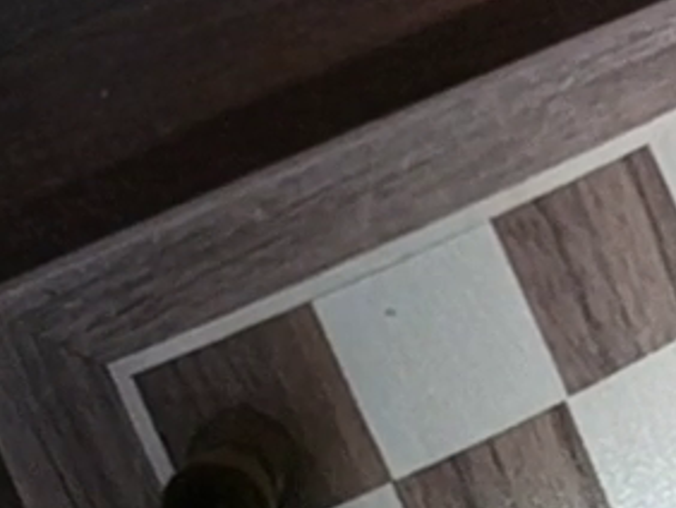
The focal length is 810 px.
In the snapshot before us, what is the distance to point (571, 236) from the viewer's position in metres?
0.122

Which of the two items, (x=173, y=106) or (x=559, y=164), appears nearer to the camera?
(x=559, y=164)

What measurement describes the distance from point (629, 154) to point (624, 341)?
0.030m

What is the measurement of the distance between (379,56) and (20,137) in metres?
0.072

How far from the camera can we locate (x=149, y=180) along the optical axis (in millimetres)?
148

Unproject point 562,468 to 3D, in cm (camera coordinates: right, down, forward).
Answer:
(3.5, 3.4, 12.0)

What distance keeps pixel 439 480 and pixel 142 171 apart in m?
0.077

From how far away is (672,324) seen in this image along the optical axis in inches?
4.79

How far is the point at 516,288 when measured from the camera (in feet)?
0.400

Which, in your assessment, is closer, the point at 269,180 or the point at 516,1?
the point at 269,180

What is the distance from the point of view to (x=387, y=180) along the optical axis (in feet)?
0.402

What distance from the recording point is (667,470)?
0.120 meters

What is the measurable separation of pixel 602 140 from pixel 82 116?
0.095 m

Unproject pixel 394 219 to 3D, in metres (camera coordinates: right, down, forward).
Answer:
(0.009, -0.005, 0.122)

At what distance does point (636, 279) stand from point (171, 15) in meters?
0.098

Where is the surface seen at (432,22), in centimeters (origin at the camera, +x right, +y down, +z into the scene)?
(1.8, -4.4, 15.0)

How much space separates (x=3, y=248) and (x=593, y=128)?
109mm

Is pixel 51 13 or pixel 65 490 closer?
pixel 65 490

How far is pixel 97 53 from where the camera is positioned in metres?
0.149

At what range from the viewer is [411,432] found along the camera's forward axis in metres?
0.121

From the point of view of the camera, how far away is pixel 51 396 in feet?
0.396
